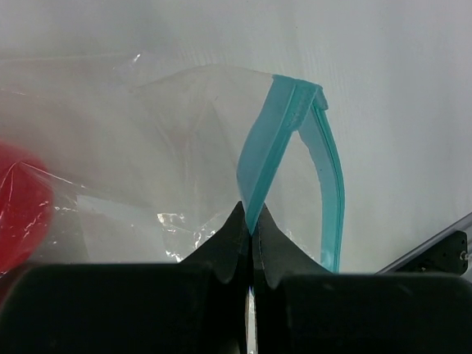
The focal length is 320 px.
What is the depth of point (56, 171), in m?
0.22
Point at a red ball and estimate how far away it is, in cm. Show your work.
Location: (18, 196)
Endpoints: (18, 147), (18, 265)
Size in pixels = 265 − 147 = 118 px
Physical size ≈ 8.4 cm
Distance from the camera = focal length × physical size ÷ size in pixels = 320 × 8.4 ÷ 118 = 22.8 cm
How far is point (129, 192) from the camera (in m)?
0.24
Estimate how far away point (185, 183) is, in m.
0.27
